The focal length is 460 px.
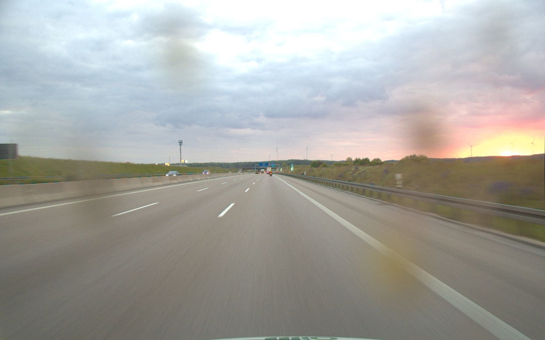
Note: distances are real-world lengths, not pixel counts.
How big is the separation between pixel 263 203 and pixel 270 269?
46.3ft

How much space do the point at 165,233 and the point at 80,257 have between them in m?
2.95

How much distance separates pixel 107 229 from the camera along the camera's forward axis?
11591mm

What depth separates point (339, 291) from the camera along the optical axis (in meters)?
5.83

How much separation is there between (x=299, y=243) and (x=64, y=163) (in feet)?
260

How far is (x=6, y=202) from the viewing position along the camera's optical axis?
1743cm

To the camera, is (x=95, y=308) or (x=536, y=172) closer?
(x=95, y=308)

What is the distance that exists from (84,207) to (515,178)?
16.8 meters

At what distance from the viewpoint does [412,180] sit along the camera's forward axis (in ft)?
92.3

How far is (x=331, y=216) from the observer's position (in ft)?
50.8

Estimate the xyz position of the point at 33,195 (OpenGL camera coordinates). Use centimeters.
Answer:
(-1041, -113, -1958)

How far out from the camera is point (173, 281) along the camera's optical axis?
20.6 feet

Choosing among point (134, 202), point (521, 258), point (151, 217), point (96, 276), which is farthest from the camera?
point (134, 202)

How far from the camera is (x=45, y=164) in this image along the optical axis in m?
71.1

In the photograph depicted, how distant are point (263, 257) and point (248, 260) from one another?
34 centimetres

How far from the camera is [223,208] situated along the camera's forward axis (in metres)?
18.4

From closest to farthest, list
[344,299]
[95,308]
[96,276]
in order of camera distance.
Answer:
1. [95,308]
2. [344,299]
3. [96,276]

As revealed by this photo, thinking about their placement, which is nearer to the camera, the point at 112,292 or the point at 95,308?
the point at 95,308

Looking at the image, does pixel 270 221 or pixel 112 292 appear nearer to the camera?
pixel 112 292

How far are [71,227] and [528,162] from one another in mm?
16446

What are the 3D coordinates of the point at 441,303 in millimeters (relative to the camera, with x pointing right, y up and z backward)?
(1895, -1504, -5286)

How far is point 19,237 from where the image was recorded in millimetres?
10355

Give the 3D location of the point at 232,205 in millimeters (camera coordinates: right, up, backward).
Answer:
(-1853, -1556, -19329)
